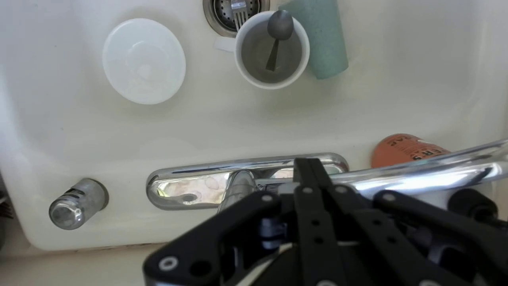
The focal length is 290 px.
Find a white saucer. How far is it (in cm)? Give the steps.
Position in the image: (144, 62)
Edge pixels: (108, 79), (180, 43)
Size in the image = sqrt((180 - 108)**2 + (79 - 43)**2) = 80 px
Physical size ~ 13.7 cm
Depth = focal length * physical size / size in the image = 290 * 13.7 / 80 = 49.7 cm
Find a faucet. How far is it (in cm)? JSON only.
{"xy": [412, 179], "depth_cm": 22.5}
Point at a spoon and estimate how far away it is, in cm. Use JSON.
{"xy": [279, 26], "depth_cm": 37.8}
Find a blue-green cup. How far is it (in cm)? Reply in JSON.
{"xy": [323, 40], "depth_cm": 44.2}
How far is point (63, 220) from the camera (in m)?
0.33
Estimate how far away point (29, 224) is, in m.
0.39
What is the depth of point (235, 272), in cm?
10.3
